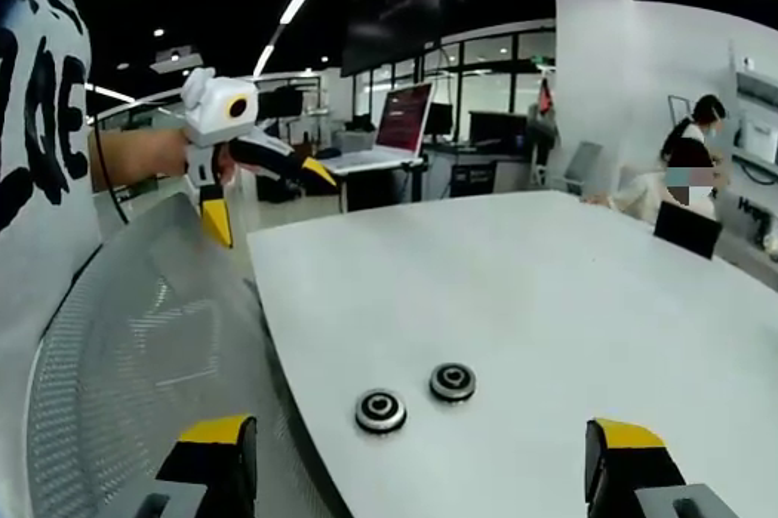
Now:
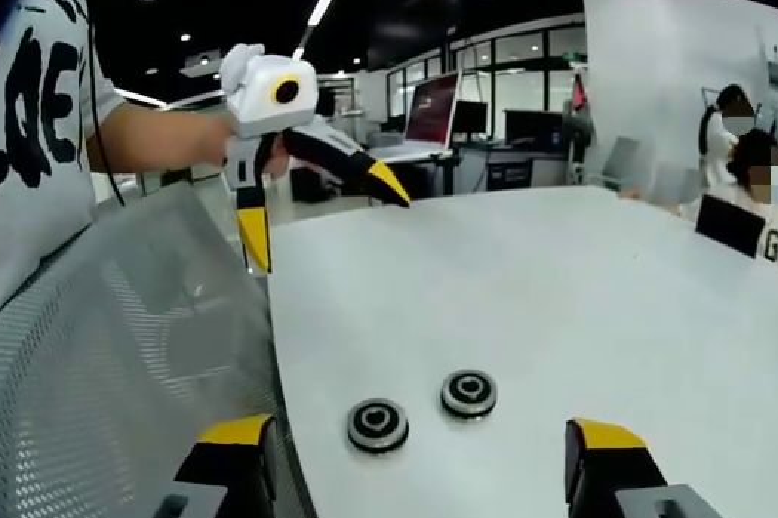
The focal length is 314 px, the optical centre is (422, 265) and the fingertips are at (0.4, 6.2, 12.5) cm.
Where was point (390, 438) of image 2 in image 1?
[392, 421]
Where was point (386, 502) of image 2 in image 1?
[395, 473]
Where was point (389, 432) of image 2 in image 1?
[390, 416]
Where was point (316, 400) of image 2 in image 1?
[322, 392]
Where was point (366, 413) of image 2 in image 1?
[372, 401]
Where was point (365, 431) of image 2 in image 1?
[371, 415]
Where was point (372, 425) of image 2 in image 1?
[377, 410]
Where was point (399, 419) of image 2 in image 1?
[398, 405]
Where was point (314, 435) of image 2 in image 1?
[324, 421]
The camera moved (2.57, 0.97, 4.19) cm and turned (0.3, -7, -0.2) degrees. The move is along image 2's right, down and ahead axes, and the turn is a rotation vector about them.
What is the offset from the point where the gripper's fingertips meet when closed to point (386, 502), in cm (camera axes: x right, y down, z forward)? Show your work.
Same point in image 1: (395, 473)
Lens distortion: significant, but it mostly cancels in the depth
Without the rotation = (395, 473) rotated by (-0.3, 7, 0.2) degrees = (433, 475)
Disparity in x = 433 − 386 = 47 px
Pixels from centre = 433 − 422 = 11 px
Depth = (focal length × move right − pixels from centre × move ahead) ÷ disparity = (314 × 2.57 − 11 × 4.19) ÷ 47 = (806.98 − 46.09) ÷ 47 = 760.89 ÷ 47 = 16.2 cm
Right of the camera ≈ -2.4 cm
Down from the camera ≈ 15.7 cm
Offset = (right, down, depth) − fingertips = (-2.4, 15.7, 16.2) − (0.4, 6.2, 12.5) = (-2.8, 9.5, 3.7) cm
Would the fingertips close on that exact spot? no
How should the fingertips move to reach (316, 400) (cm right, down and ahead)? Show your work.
Same point in image 1: (322, 392)
Lens distortion: significant, but it mostly cancels in the depth
Without the rotation = (322, 392) rotated by (-0.3, 7, 0.2) degrees = (362, 390)
Disparity in x = 362 − 316 = 46 px
Pixels from centre = 362 − 422 = -60 px
Depth = (focal length × move right − pixels from centre × move ahead) ÷ disparity = (314 × 2.57 − (-60) × 4.19) ÷ 46 = (806.98 − (-251.4)) ÷ 46 = 1058.38 ÷ 46 = 23.0 cm
Right of the camera ≈ -8.7 cm
Down from the camera ≈ 11.1 cm
Offset = (right, down, depth) − fingertips = (-8.7, 11.1, 23.0) − (0.4, 6.2, 12.5) = (-9.1, 4.9, 10.5) cm
Would the fingertips close on that exact spot? no
